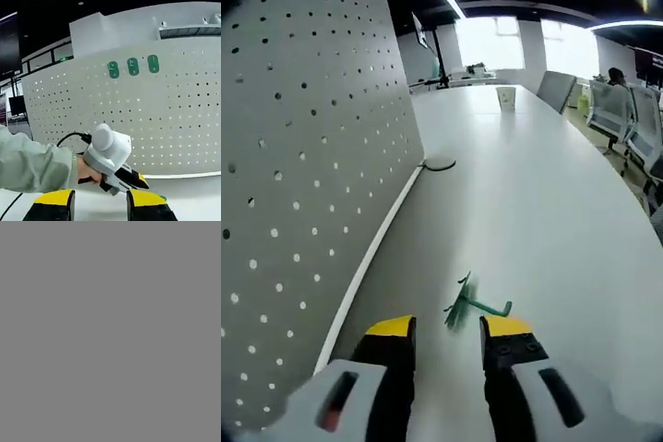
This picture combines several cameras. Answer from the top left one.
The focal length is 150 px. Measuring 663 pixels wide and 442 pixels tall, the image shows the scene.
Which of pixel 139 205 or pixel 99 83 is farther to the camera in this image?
pixel 99 83

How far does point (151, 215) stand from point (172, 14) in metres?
3.180

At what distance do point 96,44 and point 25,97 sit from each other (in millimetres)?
2532

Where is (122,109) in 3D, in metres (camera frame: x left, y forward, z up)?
(-0.031, 0.398, 0.003)

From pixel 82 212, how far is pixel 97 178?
0.432ft

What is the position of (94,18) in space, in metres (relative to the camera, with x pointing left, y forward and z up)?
(0.289, 2.658, 1.853)

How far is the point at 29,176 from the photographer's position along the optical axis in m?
0.207

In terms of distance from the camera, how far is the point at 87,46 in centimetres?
279.0

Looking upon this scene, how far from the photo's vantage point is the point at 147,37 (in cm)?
257.9

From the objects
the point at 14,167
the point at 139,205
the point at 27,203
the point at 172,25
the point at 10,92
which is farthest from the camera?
the point at 10,92

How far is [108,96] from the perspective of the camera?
15.89 inches

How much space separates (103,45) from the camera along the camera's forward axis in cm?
270.9

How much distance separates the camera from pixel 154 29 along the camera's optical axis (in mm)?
2501

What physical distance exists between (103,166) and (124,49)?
0.913ft

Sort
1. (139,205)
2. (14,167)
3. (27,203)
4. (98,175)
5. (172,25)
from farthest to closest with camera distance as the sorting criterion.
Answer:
(172,25)
(27,203)
(98,175)
(14,167)
(139,205)

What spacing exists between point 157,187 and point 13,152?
34.9 cm

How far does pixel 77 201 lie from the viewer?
0.341 m

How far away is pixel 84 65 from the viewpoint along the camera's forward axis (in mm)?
408

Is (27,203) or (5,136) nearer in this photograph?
(5,136)

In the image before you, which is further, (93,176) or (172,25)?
(172,25)

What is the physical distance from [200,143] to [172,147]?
7.9cm

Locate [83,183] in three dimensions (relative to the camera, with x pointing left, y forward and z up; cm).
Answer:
(8.0, 42.1, -22.2)

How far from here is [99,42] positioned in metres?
2.717
